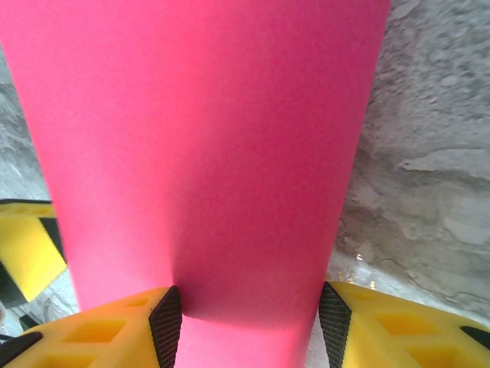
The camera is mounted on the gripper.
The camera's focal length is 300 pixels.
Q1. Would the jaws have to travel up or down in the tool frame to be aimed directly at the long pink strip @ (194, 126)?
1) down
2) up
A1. 2) up

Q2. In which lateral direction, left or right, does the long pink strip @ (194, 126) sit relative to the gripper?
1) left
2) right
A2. 1) left

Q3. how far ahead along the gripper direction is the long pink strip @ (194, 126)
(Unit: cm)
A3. 1.1 cm.

